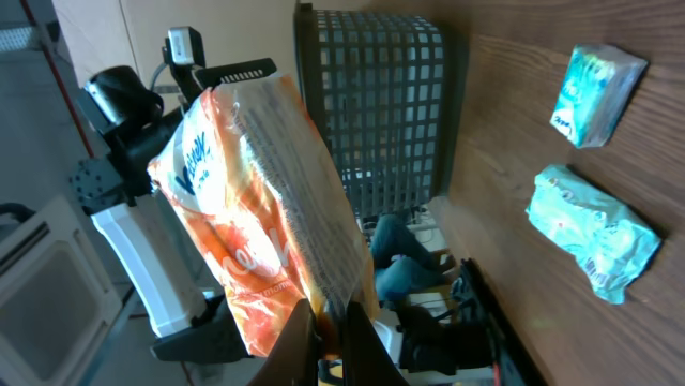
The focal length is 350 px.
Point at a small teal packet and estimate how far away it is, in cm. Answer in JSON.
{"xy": [579, 216], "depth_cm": 30.4}
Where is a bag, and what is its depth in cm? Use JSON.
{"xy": [243, 173], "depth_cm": 9.7}
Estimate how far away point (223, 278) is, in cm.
11.2
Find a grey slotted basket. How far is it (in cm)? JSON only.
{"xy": [381, 62], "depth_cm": 54.2}
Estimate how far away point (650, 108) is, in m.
0.258
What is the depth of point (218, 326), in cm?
44.5
